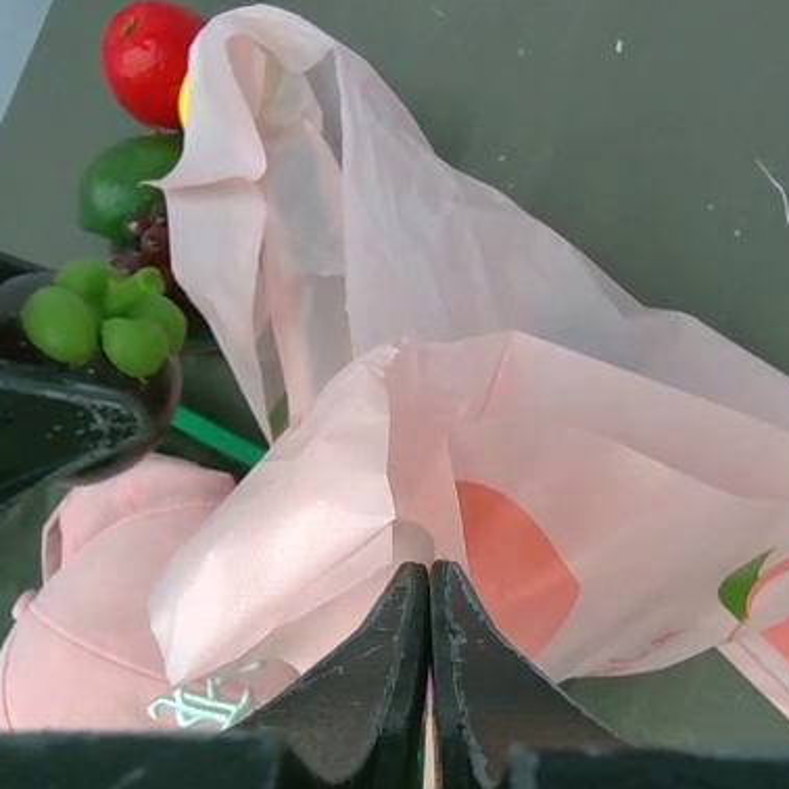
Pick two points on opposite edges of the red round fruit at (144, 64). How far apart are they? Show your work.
Actual size: about 7.1 cm
Edges: (132, 115), (160, 1)
Size in the image = sqrt((160 - 132)^2 + (115 - 1)^2) = 117 px
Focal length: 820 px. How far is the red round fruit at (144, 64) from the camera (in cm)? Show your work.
Depth = focal length * actual size / size in the image = 820 * 7.1 / 117 = 49.8 cm
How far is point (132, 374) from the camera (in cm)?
23.6
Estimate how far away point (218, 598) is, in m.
0.170
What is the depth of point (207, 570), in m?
0.173
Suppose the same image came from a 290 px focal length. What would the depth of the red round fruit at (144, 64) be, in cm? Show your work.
Depth = focal length * actual size / size in the image = 290 * 7.1 / 117 = 17.6 cm
